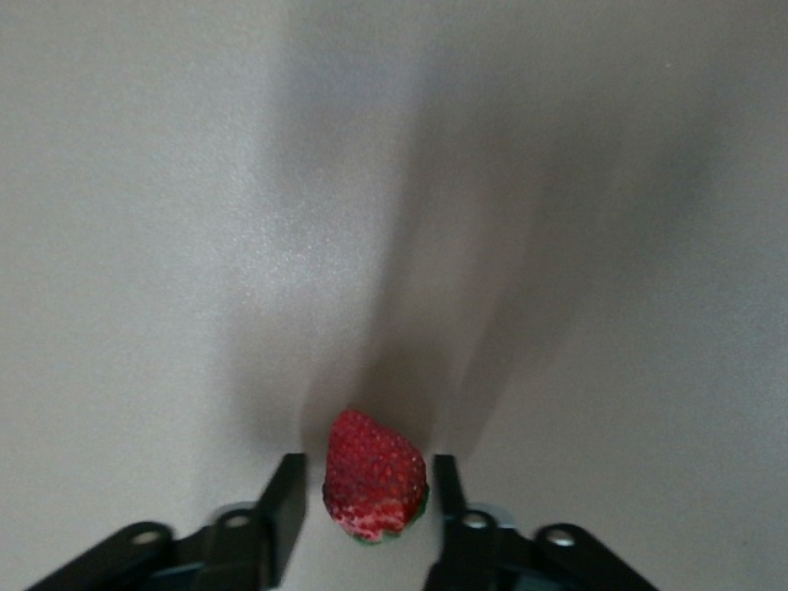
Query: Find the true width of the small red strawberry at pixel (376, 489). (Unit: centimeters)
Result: 3.2 cm
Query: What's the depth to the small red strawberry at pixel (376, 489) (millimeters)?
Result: 134 mm
